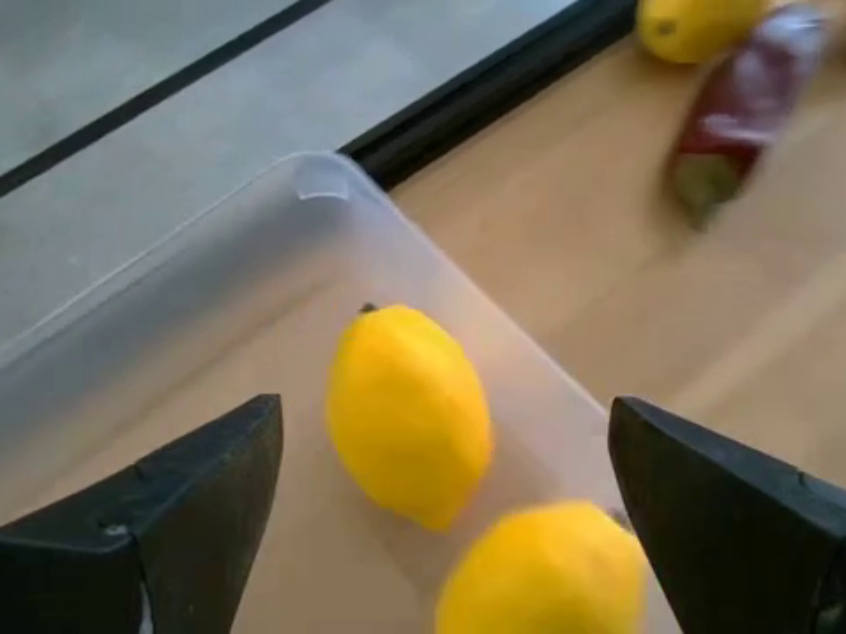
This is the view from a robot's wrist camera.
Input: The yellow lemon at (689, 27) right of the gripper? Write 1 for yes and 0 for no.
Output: 1
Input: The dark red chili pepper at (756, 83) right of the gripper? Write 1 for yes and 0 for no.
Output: 1
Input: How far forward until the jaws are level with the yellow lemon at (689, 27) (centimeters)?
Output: 19.2 centimeters
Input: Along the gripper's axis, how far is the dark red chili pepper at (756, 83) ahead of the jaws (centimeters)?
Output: 15.7 centimeters
